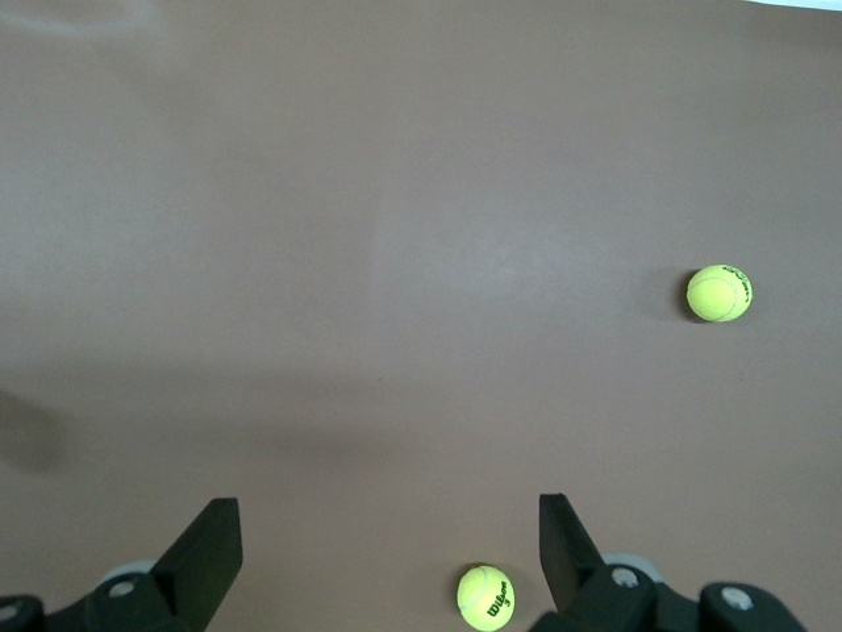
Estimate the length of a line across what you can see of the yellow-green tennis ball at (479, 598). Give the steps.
Physical span ≈ 6.5 cm
Opposite edges: (457, 598), (513, 598)
Apparent span = 513 - 457 = 56 px
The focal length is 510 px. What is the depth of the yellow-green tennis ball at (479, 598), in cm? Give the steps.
Distance from the camera = focal length × physical span / apparent span = 510 × 6.5 / 56 = 59.2 cm
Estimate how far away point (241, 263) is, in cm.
62.6
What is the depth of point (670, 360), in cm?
62.3
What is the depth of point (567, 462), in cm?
62.9
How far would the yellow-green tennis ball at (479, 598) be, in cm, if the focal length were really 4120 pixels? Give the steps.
Distance from the camera = focal length × physical span / apparent span = 4120 × 6.5 / 56 = 478.2 cm
